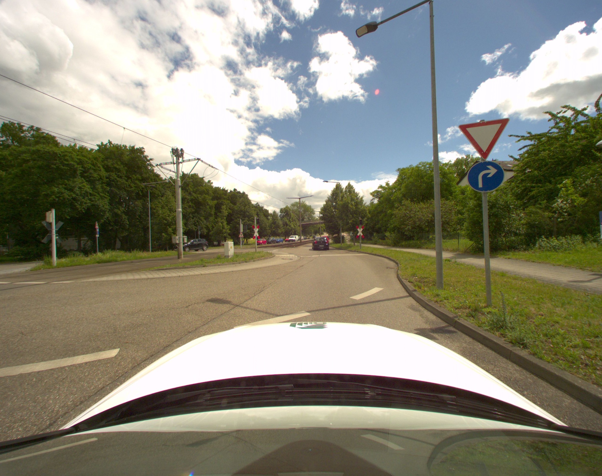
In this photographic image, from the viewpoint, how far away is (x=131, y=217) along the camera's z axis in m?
33.3

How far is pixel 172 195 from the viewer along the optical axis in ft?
119

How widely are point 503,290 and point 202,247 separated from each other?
3066 cm

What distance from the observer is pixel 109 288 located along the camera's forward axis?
6943 mm

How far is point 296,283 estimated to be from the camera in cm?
743

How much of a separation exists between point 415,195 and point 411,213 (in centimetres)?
973

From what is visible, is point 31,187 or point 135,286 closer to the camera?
point 135,286

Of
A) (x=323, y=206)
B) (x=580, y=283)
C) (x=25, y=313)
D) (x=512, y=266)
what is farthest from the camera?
(x=323, y=206)

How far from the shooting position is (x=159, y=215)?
31.4 m

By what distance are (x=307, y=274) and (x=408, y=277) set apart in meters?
3.75

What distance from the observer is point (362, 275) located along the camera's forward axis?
8.73m

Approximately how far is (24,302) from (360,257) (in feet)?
50.7

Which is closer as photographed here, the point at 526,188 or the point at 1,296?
the point at 1,296

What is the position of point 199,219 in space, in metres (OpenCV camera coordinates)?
(-19.71, -3.06, 41.84)

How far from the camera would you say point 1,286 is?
7.44 m

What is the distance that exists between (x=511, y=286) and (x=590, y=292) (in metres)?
1.36

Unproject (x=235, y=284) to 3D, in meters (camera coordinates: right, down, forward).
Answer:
(-2.29, 1.54, 7.36)

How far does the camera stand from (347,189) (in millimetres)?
27045

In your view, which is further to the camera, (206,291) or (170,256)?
(170,256)

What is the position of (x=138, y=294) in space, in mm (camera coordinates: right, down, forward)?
(-4494, 1550, 6086)

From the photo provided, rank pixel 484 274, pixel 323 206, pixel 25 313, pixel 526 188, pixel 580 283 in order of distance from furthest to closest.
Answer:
pixel 323 206 → pixel 526 188 → pixel 484 274 → pixel 580 283 → pixel 25 313

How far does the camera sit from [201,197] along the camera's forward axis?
42922 mm

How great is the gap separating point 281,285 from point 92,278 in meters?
7.43
